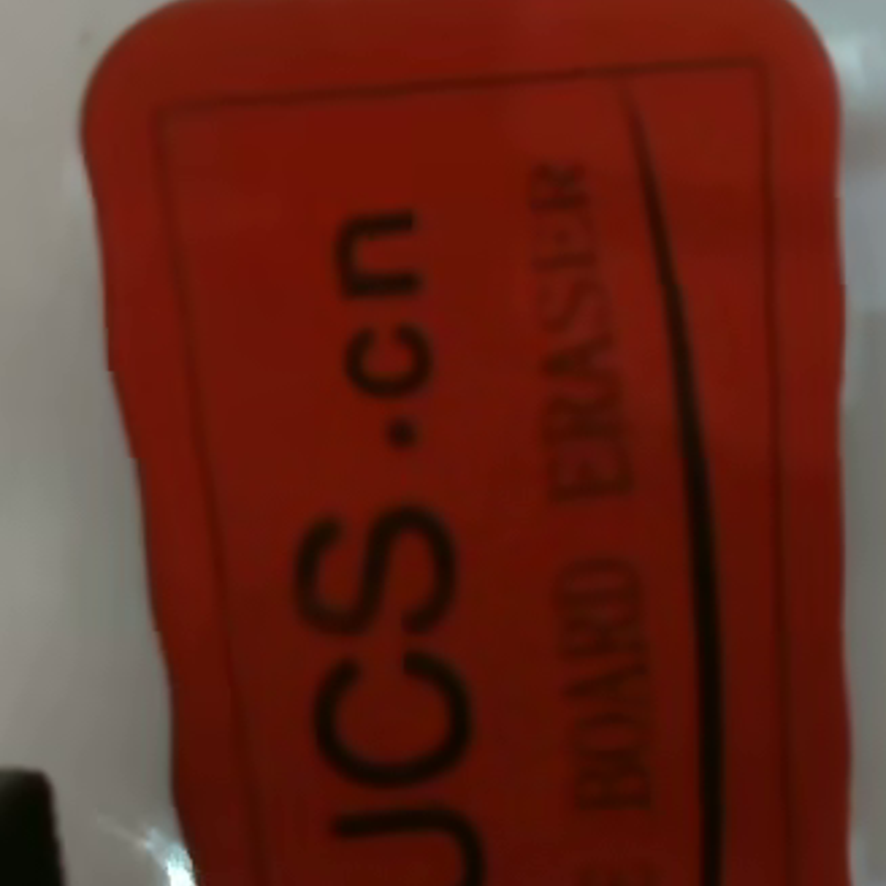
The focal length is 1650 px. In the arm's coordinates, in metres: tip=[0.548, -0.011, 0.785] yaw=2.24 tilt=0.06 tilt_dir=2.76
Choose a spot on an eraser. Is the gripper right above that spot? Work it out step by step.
Eraser: pixel (464, 526)
Going straight down, the gripper lands at: (614, 762)
Offset right in the picture ~ -0.012 m
Offset up in the picture ~ 0.019 m
Picture right, in the arm's axes = (cos(yaw), sin(yaw)) = (cos(2.24), sin(2.24)) = (-0.620, 0.784)
Picture up, in the arm's axes = (-sin(yaw), cos(yaw)) = (-0.784, -0.620)
Move = offset right * picture right + offset up * picture up = -0.012 * (-0.620, 0.784) + 0.019 * (-0.784, -0.620) = (-0.007, -0.021) m
Target = tip + move = (0.548, -0.011) + (-0.007, -0.021) = (0.541, -0.032) m
Distance to move = sqrt((-0.007)**2 + (-0.021)**2) = 0.022 m
Lined up (within 0.02 m)? 0.022 >= 0.02, so no
